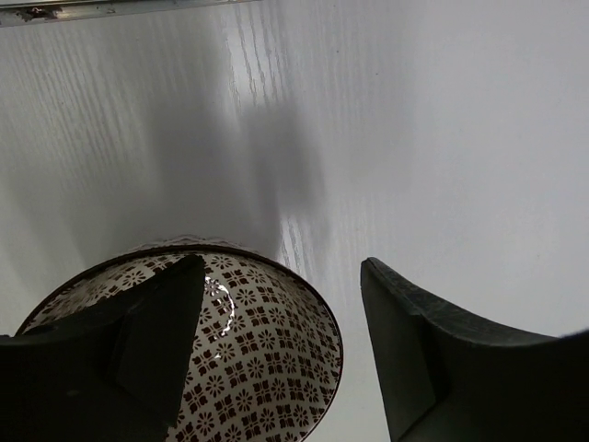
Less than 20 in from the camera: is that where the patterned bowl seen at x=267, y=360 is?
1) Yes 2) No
1

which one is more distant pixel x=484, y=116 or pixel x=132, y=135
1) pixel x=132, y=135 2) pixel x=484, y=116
2

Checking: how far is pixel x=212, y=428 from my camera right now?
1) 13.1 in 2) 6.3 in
2

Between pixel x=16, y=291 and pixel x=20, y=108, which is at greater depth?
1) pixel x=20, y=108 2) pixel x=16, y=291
2

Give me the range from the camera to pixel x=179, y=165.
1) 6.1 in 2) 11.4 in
1

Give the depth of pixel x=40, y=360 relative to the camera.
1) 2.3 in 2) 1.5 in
1

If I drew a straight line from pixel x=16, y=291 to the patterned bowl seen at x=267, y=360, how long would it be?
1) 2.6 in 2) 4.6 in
2

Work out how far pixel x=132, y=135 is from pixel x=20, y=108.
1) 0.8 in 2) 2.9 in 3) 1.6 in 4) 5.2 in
3

